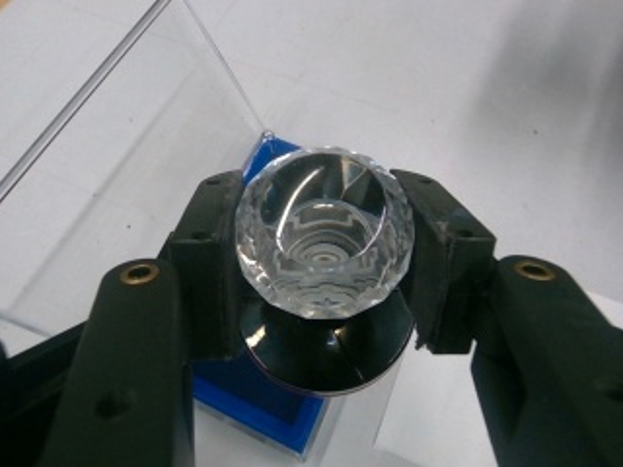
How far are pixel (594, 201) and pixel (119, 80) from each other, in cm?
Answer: ~28.8 centimetres
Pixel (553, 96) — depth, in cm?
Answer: About 25.9 centimetres.
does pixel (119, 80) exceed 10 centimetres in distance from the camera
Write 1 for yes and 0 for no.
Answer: 1
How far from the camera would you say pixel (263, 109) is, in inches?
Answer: Somewhere near 10.1 inches.
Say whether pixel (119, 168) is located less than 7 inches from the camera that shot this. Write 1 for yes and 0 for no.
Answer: 0
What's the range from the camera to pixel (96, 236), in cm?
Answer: 22.1 centimetres, roughly.
